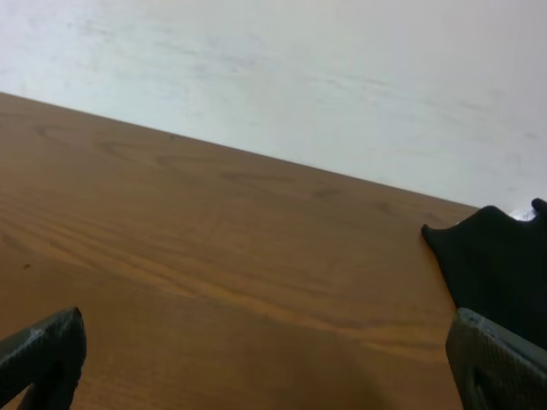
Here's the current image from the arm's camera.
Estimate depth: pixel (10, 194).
401 millimeters.
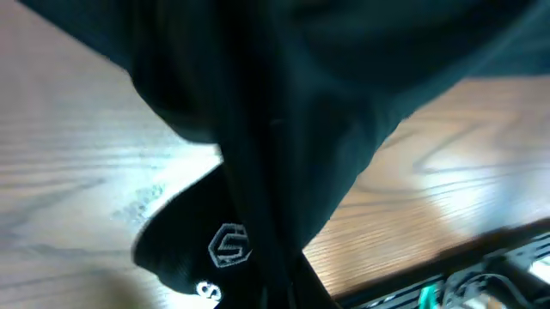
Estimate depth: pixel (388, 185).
323 millimeters.
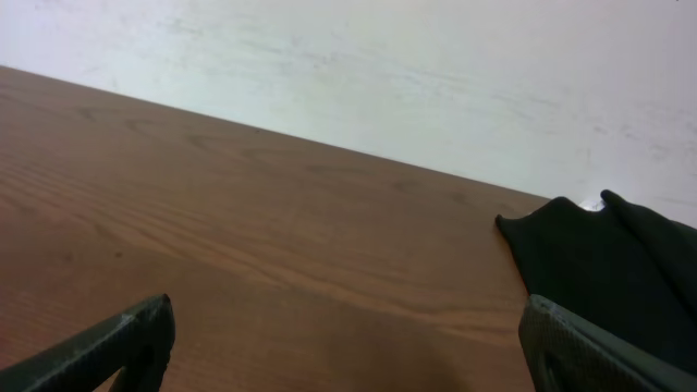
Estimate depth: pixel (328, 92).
582 millimeters.
